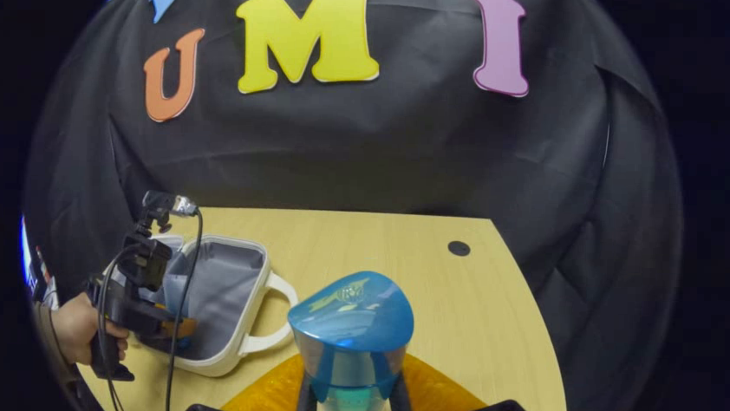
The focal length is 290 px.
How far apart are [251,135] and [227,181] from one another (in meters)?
0.177

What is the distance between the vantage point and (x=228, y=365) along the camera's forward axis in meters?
0.312

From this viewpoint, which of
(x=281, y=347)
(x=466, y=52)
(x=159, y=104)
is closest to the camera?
(x=281, y=347)

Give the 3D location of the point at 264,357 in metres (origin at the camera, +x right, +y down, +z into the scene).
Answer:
(-0.155, 0.263, 0.363)

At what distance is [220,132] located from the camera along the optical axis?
2.270ft

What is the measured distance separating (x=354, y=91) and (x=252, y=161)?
341mm

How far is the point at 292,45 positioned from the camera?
0.573 m

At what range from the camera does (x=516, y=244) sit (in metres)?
0.850

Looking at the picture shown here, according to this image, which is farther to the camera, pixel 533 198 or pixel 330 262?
pixel 533 198

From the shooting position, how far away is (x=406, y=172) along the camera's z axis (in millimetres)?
724

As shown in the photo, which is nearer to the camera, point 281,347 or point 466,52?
point 281,347

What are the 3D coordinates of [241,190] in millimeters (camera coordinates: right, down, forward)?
(-354, -61, 775)

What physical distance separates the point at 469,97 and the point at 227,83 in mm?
598

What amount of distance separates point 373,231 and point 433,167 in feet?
0.785

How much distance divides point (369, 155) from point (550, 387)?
68.2cm

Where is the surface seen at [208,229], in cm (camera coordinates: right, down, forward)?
(-42.1, 5.9, 68.7)

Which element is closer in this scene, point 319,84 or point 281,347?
point 281,347

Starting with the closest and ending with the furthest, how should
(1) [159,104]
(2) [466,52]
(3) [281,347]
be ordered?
(3) [281,347]
(2) [466,52]
(1) [159,104]

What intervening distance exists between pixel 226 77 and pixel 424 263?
2.361ft

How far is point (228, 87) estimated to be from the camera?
634 mm

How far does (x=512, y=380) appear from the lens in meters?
0.323

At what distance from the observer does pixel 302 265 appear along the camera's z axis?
0.565 meters

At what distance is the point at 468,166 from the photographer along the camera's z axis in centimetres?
70.6
